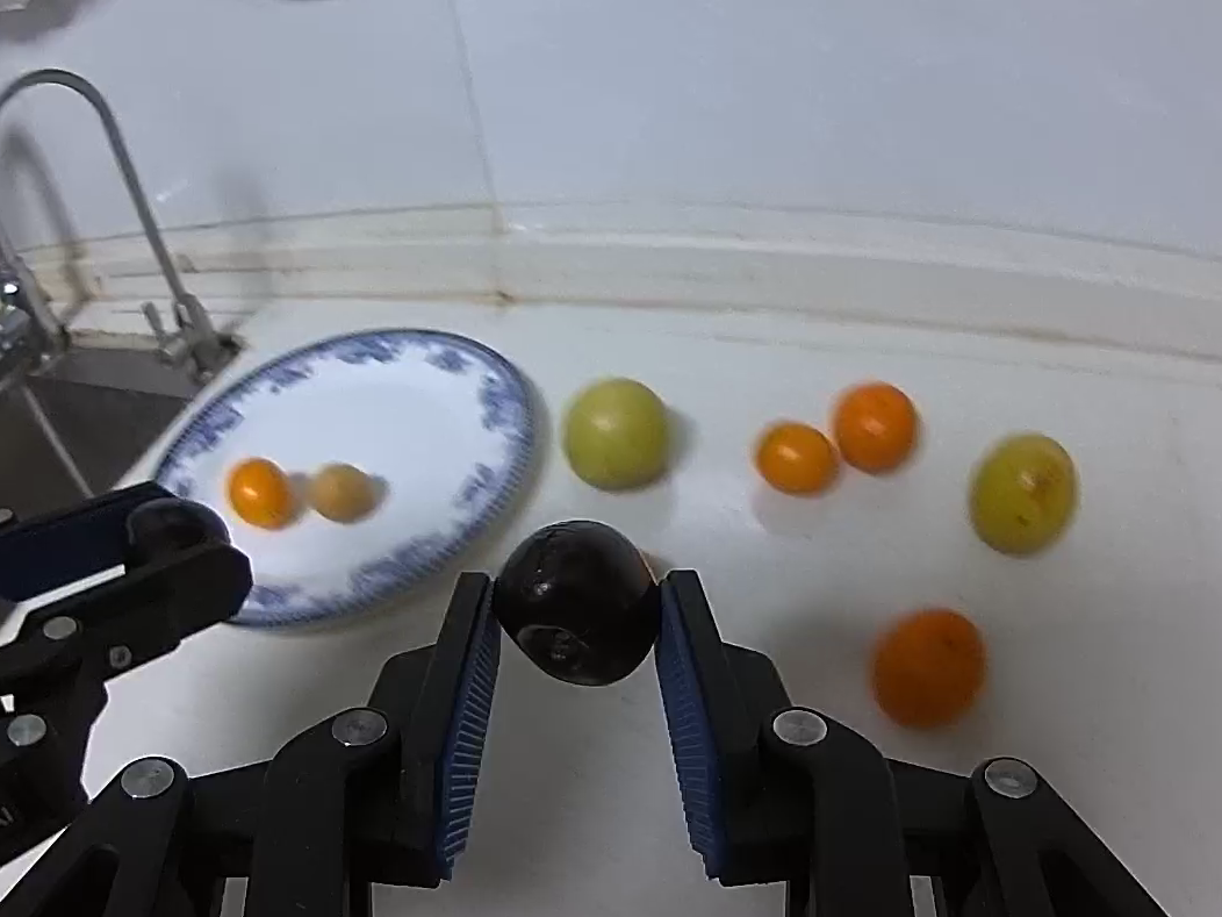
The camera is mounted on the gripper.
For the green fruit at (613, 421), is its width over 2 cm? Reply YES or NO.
YES
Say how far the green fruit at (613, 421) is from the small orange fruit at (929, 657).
15.9 cm
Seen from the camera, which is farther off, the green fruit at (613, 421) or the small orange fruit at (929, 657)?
The green fruit
